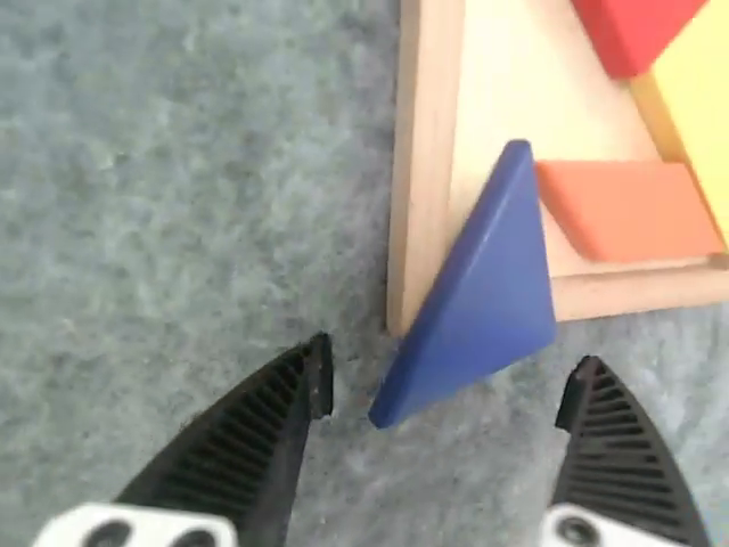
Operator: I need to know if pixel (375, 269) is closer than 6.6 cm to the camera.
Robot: No.
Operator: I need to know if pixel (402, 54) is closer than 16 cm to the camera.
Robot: Yes.
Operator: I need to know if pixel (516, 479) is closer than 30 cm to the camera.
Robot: Yes.
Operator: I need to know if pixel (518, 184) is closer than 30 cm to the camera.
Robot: Yes.
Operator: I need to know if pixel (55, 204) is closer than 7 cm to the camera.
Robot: No.
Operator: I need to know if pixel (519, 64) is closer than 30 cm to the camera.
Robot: Yes.
